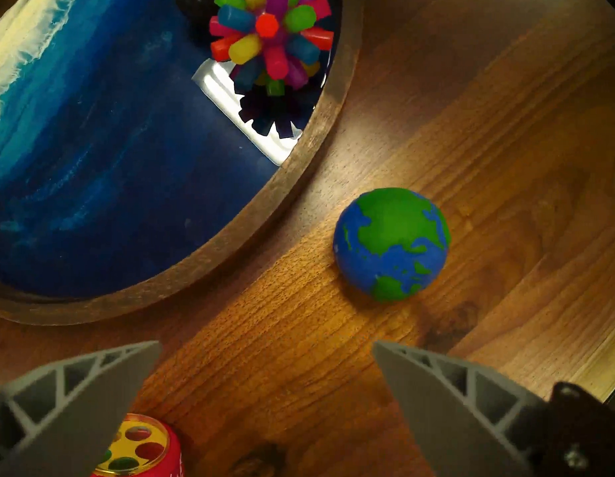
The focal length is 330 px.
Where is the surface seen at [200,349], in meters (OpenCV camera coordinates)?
(-0.075, 0.080, 0.220)

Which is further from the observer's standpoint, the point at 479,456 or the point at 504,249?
the point at 504,249

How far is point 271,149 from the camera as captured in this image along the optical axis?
22.0 cm

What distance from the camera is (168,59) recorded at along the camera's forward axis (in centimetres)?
22.6

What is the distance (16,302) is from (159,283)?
0.109 meters

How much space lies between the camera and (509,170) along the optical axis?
232mm

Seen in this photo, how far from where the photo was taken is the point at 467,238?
0.228m

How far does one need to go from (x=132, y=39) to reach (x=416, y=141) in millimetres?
230

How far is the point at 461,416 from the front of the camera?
6.9cm

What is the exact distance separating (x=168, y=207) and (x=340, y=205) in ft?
0.395

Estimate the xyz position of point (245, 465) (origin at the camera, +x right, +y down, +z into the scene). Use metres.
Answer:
(-0.042, 0.165, 0.212)

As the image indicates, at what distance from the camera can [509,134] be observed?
23.4 cm

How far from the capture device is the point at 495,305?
22.4 cm

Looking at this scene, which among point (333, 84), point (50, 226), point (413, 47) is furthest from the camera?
point (413, 47)

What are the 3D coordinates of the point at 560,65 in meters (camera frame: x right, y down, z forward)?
(0.210, -0.142, 0.240)

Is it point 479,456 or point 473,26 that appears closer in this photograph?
point 479,456

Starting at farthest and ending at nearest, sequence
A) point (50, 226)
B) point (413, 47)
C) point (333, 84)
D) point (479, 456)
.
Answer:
point (413, 47)
point (50, 226)
point (333, 84)
point (479, 456)

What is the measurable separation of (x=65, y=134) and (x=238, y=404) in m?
0.246

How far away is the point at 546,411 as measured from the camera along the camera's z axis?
60 millimetres

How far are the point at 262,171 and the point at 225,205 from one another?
0.034 m

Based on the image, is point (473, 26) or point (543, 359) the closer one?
point (543, 359)

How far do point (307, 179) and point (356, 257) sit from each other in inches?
3.22

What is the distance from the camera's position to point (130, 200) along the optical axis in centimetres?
21.6
